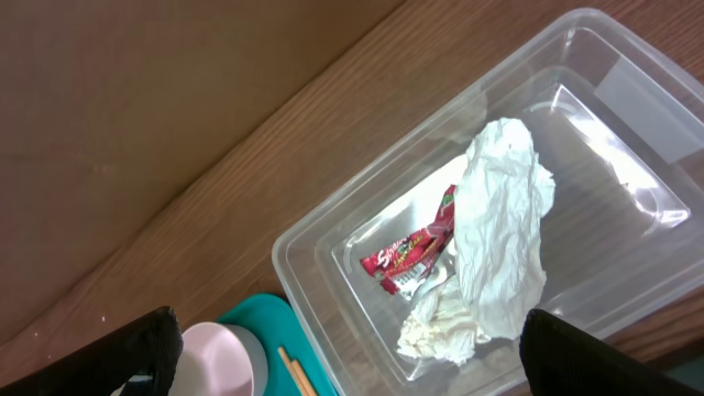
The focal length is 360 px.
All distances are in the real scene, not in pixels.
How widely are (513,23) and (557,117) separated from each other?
4.45 inches

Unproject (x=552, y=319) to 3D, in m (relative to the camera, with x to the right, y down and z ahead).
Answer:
(0.048, 0.029, 0.084)

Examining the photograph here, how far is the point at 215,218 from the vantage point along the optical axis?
0.482m

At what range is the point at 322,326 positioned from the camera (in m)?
0.309

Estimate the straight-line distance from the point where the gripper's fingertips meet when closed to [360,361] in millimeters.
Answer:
293

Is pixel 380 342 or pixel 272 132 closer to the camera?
pixel 380 342

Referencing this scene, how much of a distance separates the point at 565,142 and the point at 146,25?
38.2cm

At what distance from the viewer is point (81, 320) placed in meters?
0.555

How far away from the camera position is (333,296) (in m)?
0.391

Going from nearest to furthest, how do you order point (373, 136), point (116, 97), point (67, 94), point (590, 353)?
point (590, 353) < point (67, 94) < point (116, 97) < point (373, 136)

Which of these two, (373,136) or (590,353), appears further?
(373,136)

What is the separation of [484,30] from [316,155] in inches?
9.14

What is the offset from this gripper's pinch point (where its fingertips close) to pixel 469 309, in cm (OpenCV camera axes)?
(10.5, 6.4, 21.6)

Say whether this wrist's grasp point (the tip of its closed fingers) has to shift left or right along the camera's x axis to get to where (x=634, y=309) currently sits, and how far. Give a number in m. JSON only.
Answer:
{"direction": "right", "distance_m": 0.180}

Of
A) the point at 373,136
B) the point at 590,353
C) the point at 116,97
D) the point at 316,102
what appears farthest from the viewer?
the point at 316,102

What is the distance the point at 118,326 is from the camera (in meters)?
0.524

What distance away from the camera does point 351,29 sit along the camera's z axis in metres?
0.412

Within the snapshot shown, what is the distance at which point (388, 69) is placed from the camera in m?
0.415

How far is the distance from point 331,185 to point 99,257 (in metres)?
0.393

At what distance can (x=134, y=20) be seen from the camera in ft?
0.920

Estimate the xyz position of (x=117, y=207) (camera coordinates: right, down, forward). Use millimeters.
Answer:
(-302, 15, 461)

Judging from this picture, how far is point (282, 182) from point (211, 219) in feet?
0.388

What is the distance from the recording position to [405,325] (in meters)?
0.339

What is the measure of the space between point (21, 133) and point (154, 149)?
118 millimetres

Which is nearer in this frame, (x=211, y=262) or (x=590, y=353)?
(x=590, y=353)

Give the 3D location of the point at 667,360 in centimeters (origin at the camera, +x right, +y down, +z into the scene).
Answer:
(25.8, 13.3, 28.7)

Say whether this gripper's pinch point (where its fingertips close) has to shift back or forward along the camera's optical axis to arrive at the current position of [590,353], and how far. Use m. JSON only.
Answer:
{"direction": "back", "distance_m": 0.026}
